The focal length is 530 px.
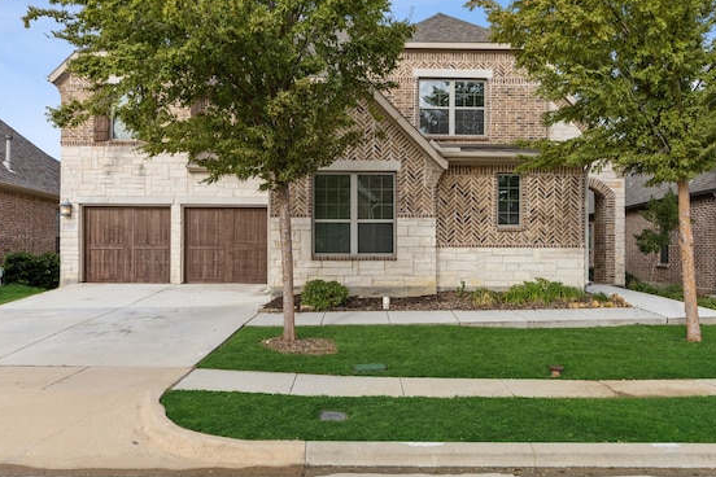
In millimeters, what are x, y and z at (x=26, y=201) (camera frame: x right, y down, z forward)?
(-12121, -1360, 19547)

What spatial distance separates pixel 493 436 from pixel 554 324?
608 cm

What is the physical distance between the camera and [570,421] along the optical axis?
5243mm

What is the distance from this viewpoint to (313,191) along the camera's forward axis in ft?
43.0

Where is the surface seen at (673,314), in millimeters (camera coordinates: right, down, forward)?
(6578, 1578, 10943)

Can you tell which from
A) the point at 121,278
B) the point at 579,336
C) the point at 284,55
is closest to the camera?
the point at 284,55

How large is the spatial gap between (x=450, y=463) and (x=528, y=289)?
8980 mm

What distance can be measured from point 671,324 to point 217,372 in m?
8.83

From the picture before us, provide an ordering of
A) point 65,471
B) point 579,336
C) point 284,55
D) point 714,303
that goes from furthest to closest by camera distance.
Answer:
point 714,303 > point 579,336 > point 284,55 > point 65,471

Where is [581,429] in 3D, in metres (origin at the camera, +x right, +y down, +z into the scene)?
(2.12, 1.81, 5.03)

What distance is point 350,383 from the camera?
667cm

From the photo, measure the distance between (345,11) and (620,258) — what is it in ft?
42.3

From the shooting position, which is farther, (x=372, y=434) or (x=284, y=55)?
(x=284, y=55)

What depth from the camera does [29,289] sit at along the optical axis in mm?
15393

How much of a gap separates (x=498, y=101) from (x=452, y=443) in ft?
43.2

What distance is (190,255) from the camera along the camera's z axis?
1634cm

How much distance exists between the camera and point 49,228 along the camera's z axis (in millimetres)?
21070

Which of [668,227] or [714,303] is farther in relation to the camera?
[668,227]

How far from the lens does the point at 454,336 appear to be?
928 cm

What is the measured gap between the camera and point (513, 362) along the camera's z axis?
761cm

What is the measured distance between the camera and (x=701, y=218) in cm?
1851

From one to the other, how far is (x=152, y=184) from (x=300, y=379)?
11.2 meters

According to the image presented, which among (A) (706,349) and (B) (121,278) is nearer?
(A) (706,349)
